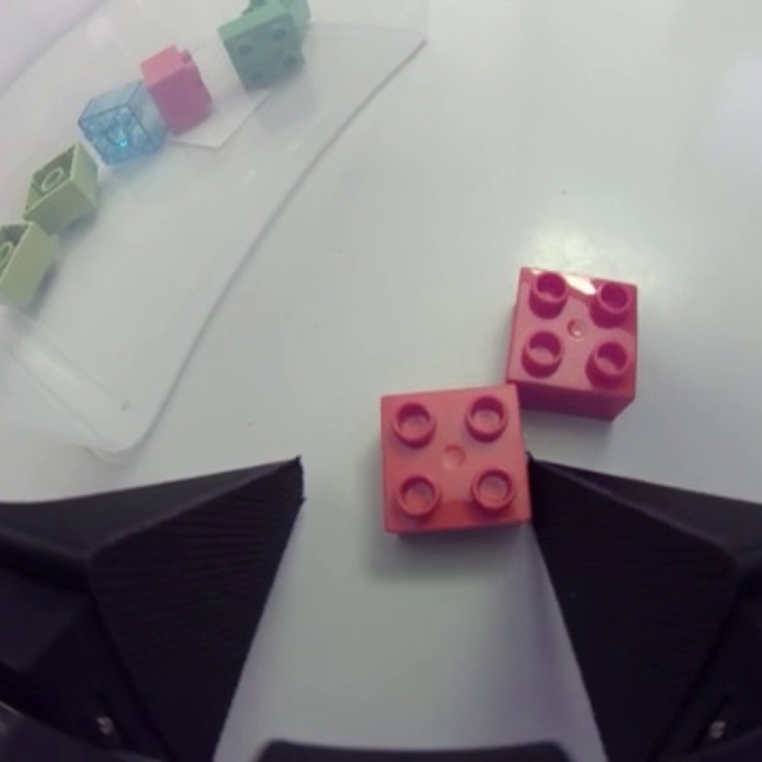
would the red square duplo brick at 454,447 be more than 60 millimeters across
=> Nope
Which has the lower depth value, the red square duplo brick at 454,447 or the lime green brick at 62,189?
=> red square duplo brick
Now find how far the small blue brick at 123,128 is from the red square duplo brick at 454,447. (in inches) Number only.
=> 7.5
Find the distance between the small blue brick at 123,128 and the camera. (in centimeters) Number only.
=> 16.8
